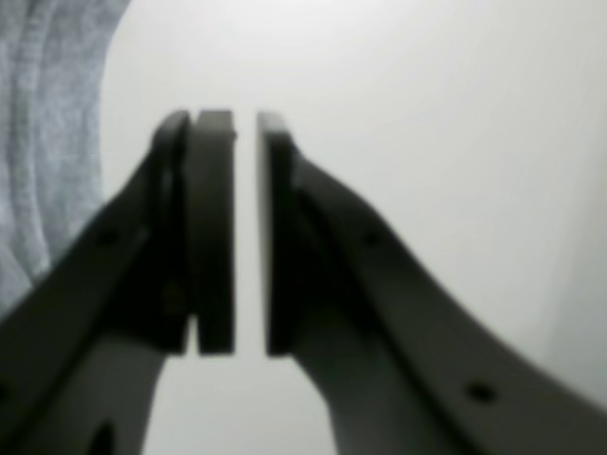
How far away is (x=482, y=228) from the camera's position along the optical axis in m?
0.286

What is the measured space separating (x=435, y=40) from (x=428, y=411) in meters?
0.230

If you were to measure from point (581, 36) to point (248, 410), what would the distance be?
260 millimetres

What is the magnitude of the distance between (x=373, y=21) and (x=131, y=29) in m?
0.106

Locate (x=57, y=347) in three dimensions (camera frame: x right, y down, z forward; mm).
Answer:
(-28, 14, 63)

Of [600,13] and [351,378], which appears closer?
[351,378]

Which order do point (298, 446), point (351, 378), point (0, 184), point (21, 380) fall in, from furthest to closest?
point (298, 446) → point (0, 184) → point (351, 378) → point (21, 380)

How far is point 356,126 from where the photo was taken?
240 millimetres

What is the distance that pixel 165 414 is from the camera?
0.675 ft

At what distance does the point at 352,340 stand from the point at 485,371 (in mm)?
20

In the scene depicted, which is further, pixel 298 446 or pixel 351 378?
pixel 298 446

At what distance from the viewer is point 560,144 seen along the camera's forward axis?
31.3 centimetres

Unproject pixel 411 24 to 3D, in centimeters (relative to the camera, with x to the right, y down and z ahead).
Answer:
(4.7, -9.0, 25.1)

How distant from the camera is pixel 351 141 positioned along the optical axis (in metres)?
0.239

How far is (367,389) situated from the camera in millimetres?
76

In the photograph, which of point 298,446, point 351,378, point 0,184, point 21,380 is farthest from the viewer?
point 298,446

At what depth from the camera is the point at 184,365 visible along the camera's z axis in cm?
20.8

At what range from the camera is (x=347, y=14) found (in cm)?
23.3

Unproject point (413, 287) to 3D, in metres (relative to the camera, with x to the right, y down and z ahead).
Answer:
(0.014, 0.008, 0.076)

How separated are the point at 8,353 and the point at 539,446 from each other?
0.055 meters

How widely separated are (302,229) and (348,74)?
0.156 meters

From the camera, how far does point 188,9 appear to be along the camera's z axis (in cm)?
19.6

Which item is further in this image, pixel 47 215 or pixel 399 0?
pixel 399 0
